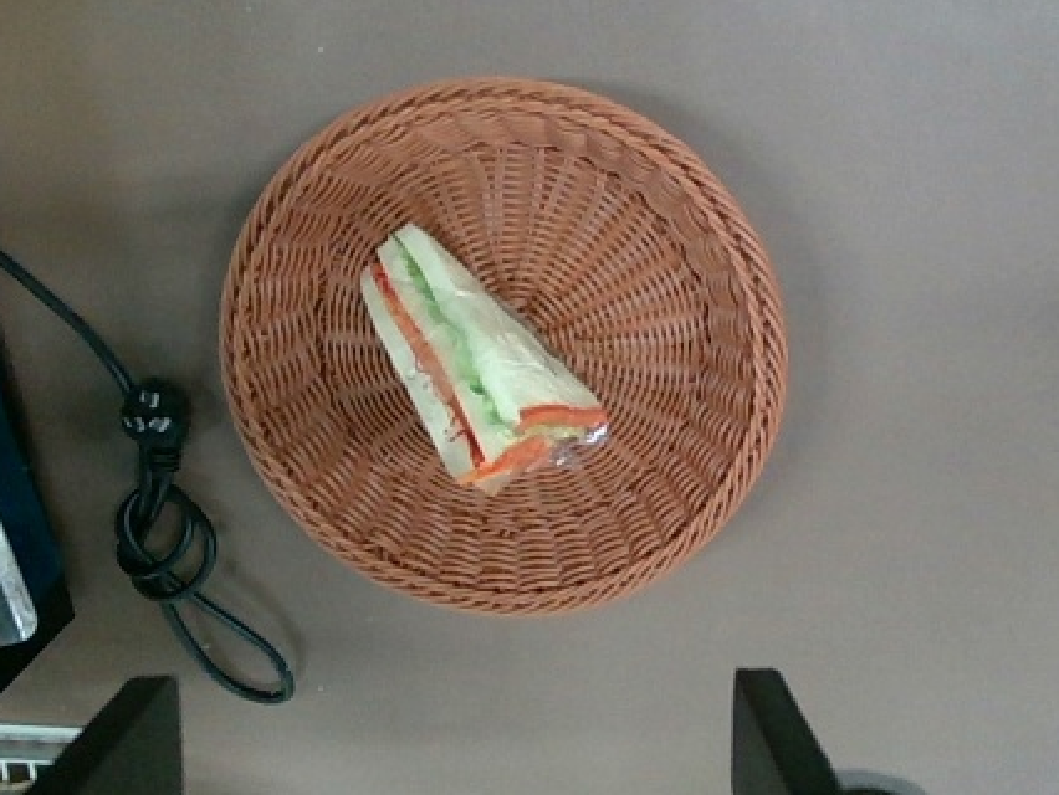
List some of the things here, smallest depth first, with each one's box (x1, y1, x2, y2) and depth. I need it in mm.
wrapped sandwich: [360, 226, 607, 492], 438 mm
brown wicker basket: [221, 80, 786, 614], 520 mm

